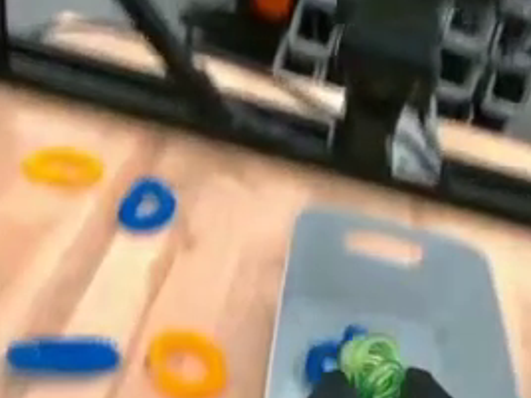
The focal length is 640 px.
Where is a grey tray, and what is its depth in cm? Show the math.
Pixel: (464, 305)
Opposite edges: (278, 321), (506, 333)
Size in the image = sqrt((506 - 278)^2 + (333 - 321)^2) = 228 px
Physical size: about 15.6 cm
Distance = focal length * physical size / size in the image = 640 * 15.6 / 228 = 43.8 cm
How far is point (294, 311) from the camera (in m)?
0.465
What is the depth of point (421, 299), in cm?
47.5
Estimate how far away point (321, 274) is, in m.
0.468
